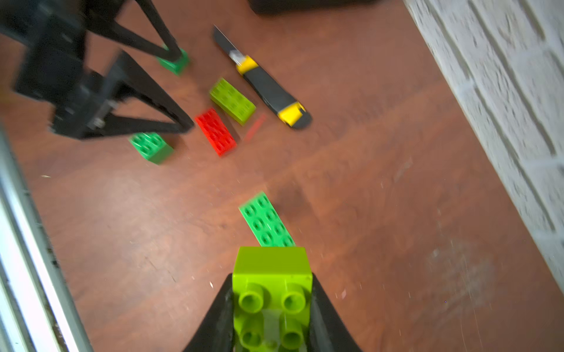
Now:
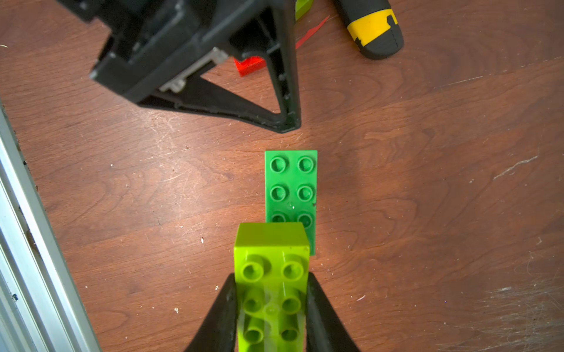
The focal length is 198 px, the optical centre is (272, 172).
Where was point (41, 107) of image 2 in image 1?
[74, 213]
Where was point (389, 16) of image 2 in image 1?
[298, 105]
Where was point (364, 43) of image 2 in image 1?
[290, 123]
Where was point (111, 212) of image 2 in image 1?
[132, 283]
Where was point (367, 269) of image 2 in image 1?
[340, 268]
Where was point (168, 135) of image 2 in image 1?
[174, 208]
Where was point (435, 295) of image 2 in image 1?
[393, 274]
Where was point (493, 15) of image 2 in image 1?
[354, 95]
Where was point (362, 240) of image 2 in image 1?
[329, 247]
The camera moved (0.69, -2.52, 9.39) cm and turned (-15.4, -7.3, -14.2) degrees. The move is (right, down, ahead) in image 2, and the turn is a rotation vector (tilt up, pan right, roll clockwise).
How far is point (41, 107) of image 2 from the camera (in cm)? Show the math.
Match in image 1: (74, 213)
Lens distortion: small
Corrected for the turn = (74, 213) rotated by (15.4, 7.3, 14.2) degrees = (120, 116)
Disparity in x = 120 - 41 = 79 px
Pixels from centre = 120 - 272 = -152 px
Depth = (focal length * move right - pixels from centre * move ahead) / disparity = (198 * 0.69 - (-152) * 9.39) / 79 = (136.62 - (-1427.28)) / 79 = 1563.9 / 79 = 19.8 cm
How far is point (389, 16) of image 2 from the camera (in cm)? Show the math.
Match in image 1: (298, 105)
Lens distortion: small, but non-square pixels can throw off triangulation
Estimated depth: about 18.2 cm
